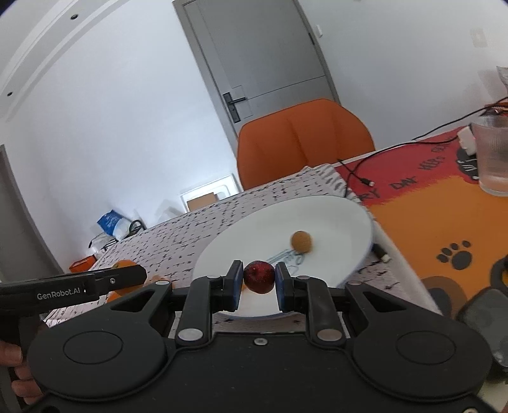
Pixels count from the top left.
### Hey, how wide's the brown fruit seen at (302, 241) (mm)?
Something like 26mm.

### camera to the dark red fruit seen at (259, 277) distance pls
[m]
It's 0.122m away.

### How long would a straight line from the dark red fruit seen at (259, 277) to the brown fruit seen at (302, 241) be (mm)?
Estimated: 152mm.

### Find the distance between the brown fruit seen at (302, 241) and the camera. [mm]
The camera is 266mm from the brown fruit seen at (302, 241).

